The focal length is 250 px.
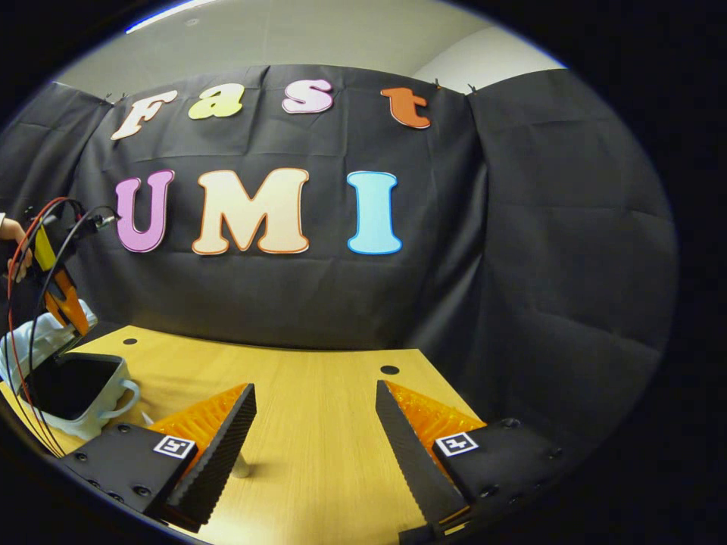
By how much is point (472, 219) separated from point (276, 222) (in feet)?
2.413

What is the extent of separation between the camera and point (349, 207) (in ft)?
2.553

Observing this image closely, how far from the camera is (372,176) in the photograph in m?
0.796

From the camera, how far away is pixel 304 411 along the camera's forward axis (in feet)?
1.457

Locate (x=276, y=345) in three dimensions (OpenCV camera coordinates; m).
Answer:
(-0.282, 0.276, 0.739)

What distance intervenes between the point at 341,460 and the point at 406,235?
2.404 ft

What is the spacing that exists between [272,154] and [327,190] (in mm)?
260

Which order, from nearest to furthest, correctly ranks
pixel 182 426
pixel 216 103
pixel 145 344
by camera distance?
pixel 182 426
pixel 145 344
pixel 216 103

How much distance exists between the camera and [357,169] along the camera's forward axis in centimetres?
79.5

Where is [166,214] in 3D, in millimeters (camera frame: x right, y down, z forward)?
(-667, -241, 623)

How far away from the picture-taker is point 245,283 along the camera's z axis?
69.8 cm

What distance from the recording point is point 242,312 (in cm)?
70.4

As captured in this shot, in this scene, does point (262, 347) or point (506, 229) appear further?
point (506, 229)

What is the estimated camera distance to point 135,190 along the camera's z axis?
57.7 cm

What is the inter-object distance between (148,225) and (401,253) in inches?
35.72

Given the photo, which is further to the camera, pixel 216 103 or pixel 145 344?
pixel 216 103

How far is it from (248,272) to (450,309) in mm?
730

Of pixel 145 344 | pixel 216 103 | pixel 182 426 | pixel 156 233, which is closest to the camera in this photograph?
pixel 182 426

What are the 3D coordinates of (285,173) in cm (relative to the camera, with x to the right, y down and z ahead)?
(-24.9, -38.1, 73.3)

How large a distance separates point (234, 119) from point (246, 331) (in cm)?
93.5

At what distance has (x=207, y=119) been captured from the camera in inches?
26.16

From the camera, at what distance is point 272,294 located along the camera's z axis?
2.359 ft
